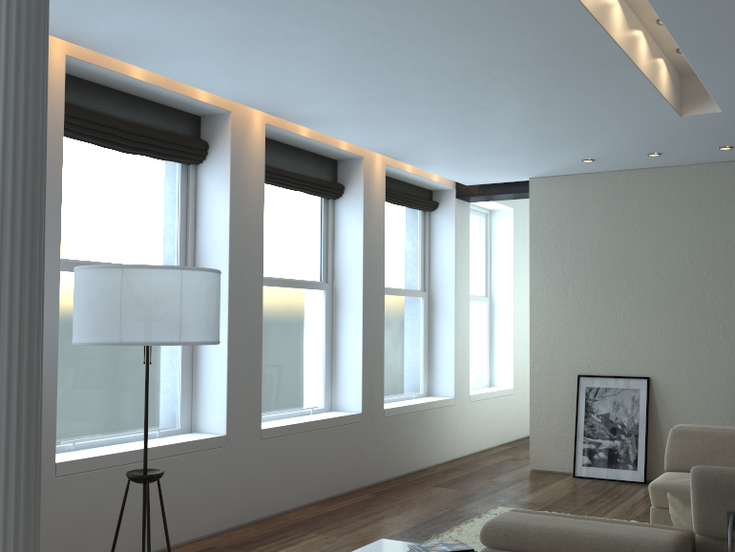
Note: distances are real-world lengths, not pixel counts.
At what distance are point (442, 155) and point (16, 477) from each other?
20.1ft

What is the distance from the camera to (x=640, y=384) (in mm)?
7967

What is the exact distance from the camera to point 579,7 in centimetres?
407

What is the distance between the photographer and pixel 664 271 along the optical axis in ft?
26.0

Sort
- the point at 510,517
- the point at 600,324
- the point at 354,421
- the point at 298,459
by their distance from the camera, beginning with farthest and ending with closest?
the point at 600,324 > the point at 354,421 > the point at 298,459 > the point at 510,517

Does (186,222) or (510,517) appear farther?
(186,222)

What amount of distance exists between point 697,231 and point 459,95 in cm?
336

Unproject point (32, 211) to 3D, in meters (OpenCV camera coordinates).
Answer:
(-0.74, -0.14, 1.92)

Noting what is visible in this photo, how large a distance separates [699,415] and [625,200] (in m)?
2.16

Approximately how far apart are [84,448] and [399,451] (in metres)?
3.55

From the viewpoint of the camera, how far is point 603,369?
819 cm

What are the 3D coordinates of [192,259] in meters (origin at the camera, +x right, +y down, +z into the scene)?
(-1.28, -0.12, 6.28)

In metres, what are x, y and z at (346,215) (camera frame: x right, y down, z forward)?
(-0.19, -0.56, 7.83)

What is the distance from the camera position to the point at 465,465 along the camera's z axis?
29.0ft

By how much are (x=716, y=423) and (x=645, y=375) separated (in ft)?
2.49

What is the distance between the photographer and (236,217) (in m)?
6.21

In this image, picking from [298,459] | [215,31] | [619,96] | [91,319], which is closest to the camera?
[91,319]

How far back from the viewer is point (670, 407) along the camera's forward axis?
25.7 ft

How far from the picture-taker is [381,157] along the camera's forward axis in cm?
804

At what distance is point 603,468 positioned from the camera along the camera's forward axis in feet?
26.1

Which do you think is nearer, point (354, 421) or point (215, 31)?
point (215, 31)

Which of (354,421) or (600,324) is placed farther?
(600,324)

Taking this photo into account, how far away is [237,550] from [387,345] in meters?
3.55
